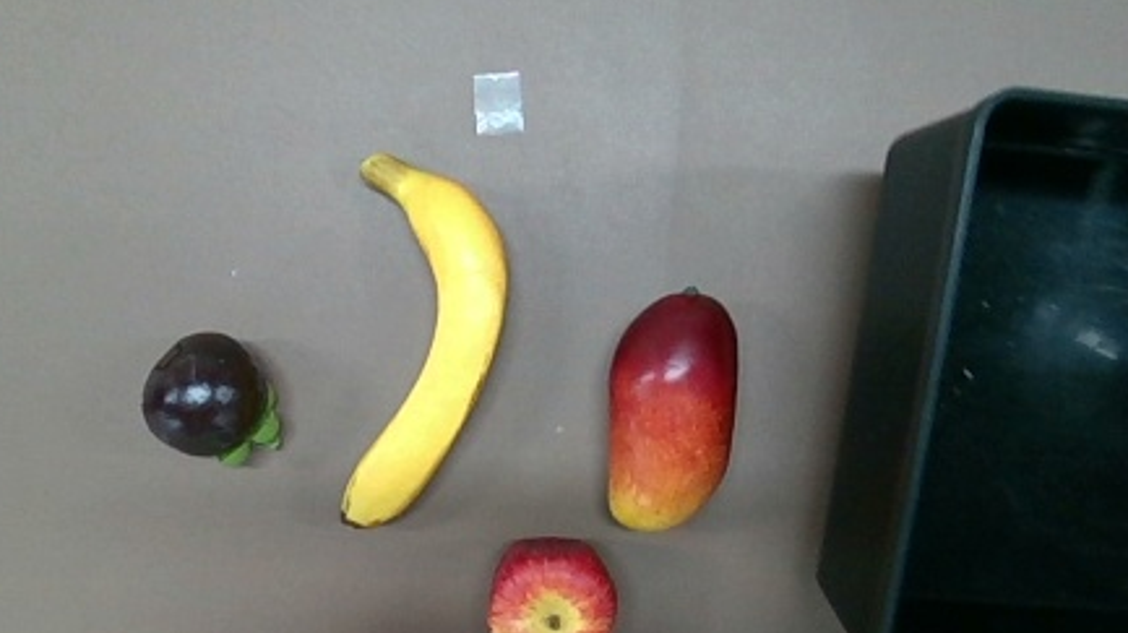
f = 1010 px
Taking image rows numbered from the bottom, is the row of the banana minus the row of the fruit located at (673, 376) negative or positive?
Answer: Positive.
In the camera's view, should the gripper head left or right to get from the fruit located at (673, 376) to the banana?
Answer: Left.
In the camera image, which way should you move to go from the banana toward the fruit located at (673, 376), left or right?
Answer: Right.
